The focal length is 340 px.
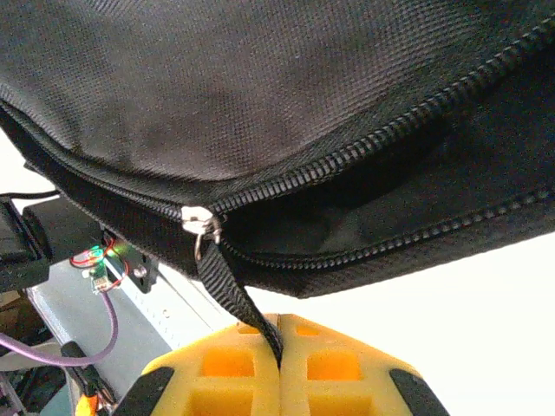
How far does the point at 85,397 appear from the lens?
2.040 feet

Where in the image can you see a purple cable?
(114, 324)

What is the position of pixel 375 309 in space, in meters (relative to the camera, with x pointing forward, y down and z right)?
(0.184, 0.055, 0.054)

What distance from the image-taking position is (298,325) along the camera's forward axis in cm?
8.3

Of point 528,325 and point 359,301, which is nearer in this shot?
point 528,325

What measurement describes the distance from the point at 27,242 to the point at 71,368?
17.59 inches

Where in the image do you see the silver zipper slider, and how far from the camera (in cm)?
[198, 218], 10.0 cm

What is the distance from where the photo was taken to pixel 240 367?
0.07 metres

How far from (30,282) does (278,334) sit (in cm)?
32.7

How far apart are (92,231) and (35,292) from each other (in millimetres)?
546

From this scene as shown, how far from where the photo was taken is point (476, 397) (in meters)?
0.16

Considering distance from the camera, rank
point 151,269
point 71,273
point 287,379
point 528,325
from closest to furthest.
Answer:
point 287,379 < point 528,325 < point 151,269 < point 71,273

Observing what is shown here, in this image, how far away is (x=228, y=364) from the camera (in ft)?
0.24

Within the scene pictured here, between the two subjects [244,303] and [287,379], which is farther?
[244,303]

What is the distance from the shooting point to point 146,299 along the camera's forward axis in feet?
1.24

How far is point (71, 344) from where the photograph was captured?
632mm

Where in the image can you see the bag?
(260, 87)

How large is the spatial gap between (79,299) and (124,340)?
139 mm

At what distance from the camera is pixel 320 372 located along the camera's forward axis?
7.1 centimetres

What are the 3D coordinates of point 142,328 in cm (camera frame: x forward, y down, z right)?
(41.3, 14.6, -16.2)
